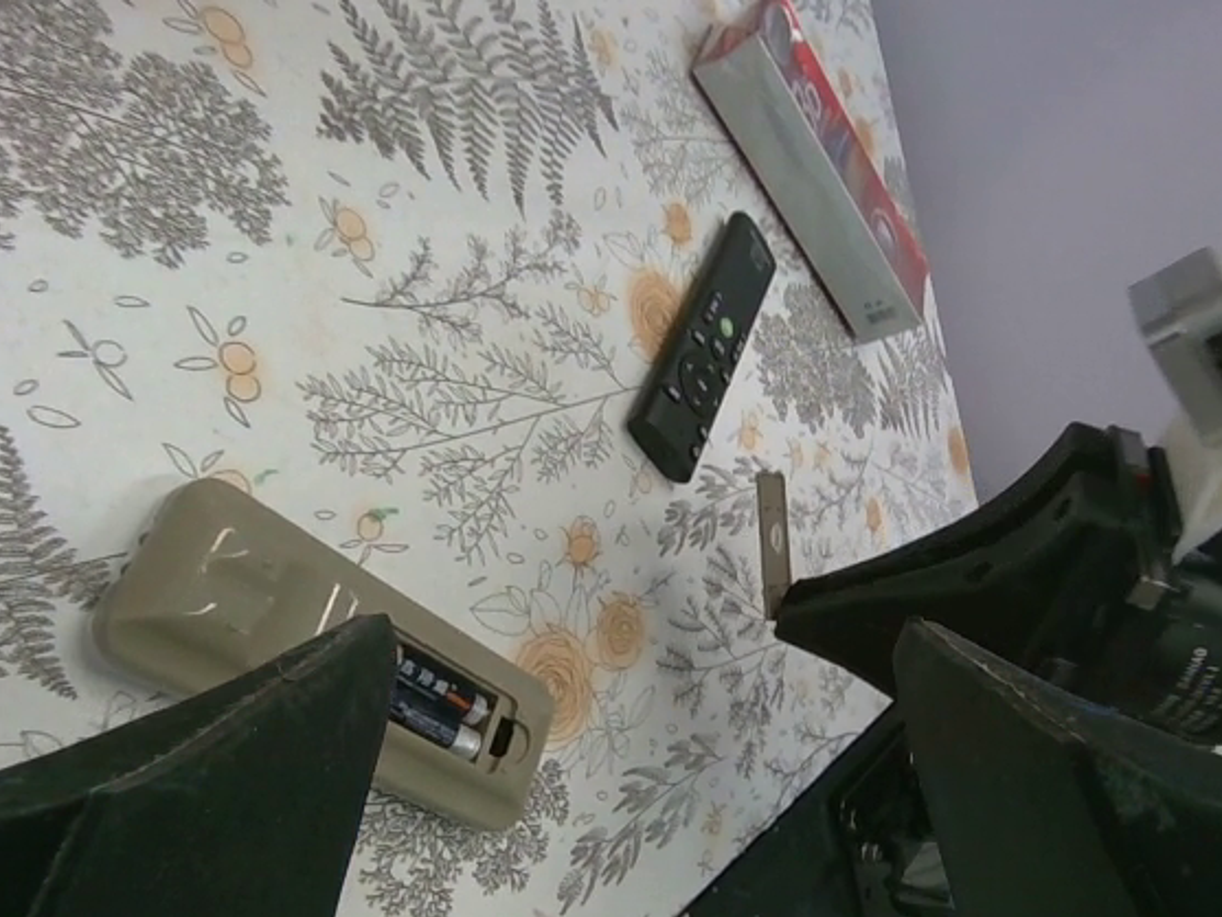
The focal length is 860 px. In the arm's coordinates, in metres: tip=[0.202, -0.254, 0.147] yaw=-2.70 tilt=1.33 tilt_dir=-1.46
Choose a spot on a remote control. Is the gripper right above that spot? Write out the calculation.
Remote control: pixel (674, 411)
Spot straight below the gripper: (264, 686)
Error right in the image ~ 0.148 m
Error up in the image ~ 0.125 m
Image right, in the arm's axes = (cos(yaw), sin(yaw)) = (cos(-2.70), sin(-2.70)) = (-0.904, -0.427)
Image up, in the arm's axes = (-sin(yaw), cos(yaw)) = (0.427, -0.904)
Move = error right * image right + error up * image up = 0.148 * (-0.904, -0.427) + 0.125 * (0.427, -0.904) = (-0.080, -0.176) m
Goal = tip + move = (0.202, -0.254) + (-0.080, -0.176) = (0.122, -0.430) m
Distance to move = sqrt((-0.080)**2 + (-0.176)**2) = 0.193 m
Lined up (within 0.02 m)? 0.193 >= 0.02, so no
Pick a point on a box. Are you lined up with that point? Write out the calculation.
Box: pixel (755, 71)
Spot straight below the gripper: (264, 686)
Error right in the image ~ 0.178 m
Error up in the image ~ 0.309 m
Image right, in the arm's axes = (cos(yaw), sin(yaw)) = (cos(-2.70), sin(-2.70)) = (-0.904, -0.427)
Image up, in the arm's axes = (-sin(yaw), cos(yaw)) = (0.427, -0.904)
Move = error right * image right + error up * image up = 0.178 * (-0.904, -0.427) + 0.309 * (0.427, -0.904) = (-0.029, -0.355) m
Goal = tip + move = (0.202, -0.254) + (-0.029, -0.355) = (0.173, -0.609) m
Distance to move = sqrt((-0.029)**2 + (-0.355)**2) = 0.356 m
Lined up (within 0.02 m)? 0.356 >= 0.02, so no
